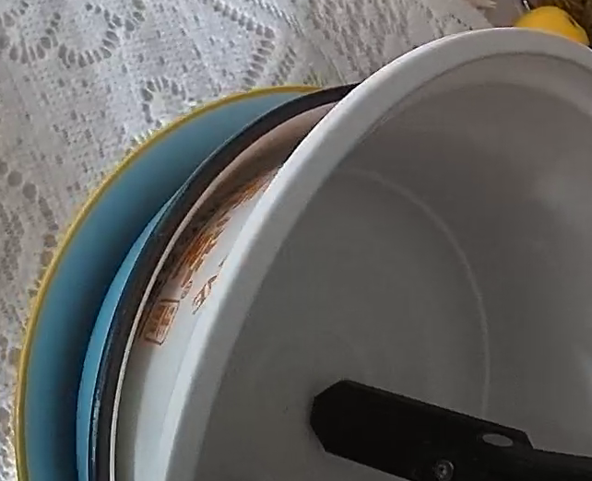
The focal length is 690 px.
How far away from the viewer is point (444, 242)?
15.8cm

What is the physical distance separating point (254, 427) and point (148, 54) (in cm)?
12.8

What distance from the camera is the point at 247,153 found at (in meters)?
0.112

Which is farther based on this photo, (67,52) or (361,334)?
(67,52)

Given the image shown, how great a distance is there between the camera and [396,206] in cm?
15.0

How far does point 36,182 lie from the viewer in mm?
189

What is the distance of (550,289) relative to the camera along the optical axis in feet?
0.506

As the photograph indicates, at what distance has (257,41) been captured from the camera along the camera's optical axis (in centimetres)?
23.6

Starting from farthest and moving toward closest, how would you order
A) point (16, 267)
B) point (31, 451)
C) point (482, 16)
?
point (482, 16) → point (16, 267) → point (31, 451)

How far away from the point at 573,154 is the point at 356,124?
0.061 m

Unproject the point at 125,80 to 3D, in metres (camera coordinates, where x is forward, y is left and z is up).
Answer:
(0.208, 0.051, 0.051)

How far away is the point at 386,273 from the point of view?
0.156m

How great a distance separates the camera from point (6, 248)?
0.182 meters

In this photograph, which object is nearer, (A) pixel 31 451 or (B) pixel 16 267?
(A) pixel 31 451

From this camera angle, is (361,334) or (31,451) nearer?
(31,451)

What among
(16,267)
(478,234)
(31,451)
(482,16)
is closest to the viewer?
(31,451)

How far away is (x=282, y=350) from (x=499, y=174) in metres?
0.059

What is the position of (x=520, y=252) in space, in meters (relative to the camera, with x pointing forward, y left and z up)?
(0.153, -0.052, -0.002)

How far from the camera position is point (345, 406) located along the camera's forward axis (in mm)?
153

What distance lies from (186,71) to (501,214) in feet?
0.388

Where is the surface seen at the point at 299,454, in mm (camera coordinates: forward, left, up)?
(151, -2, -48)

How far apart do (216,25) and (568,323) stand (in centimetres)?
14.9

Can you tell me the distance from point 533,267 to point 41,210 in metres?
0.133
